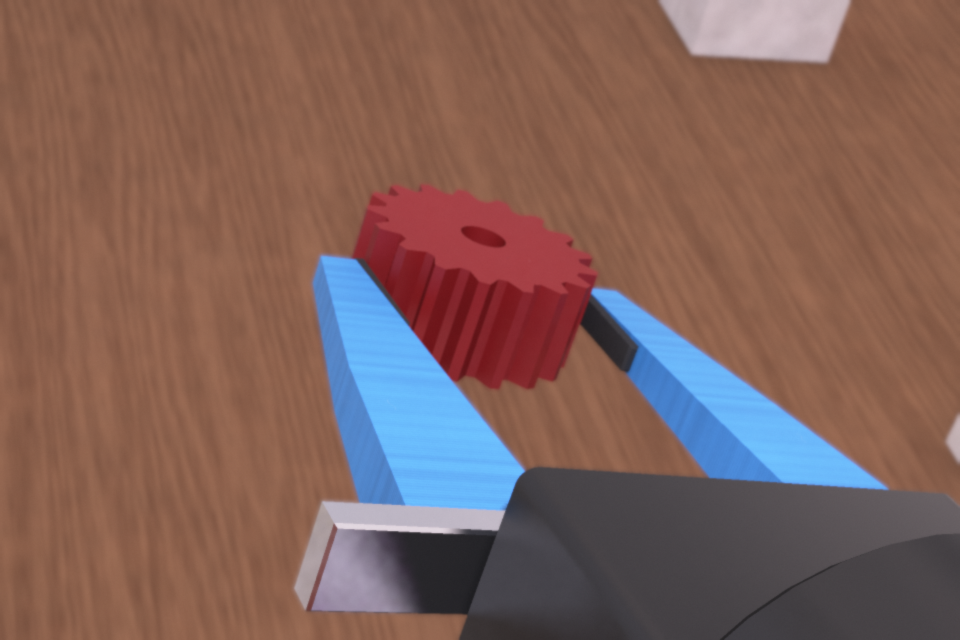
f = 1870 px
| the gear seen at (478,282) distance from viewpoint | 32 cm. |
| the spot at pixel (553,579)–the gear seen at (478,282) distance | 9 cm. |
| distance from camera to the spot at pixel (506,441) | 192 cm. |
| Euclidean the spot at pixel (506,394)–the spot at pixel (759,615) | 177 cm. |
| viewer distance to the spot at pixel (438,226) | 34 cm. |
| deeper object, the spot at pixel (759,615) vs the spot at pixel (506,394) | The spot at pixel (506,394). |
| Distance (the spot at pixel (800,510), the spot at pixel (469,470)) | 5 cm. |
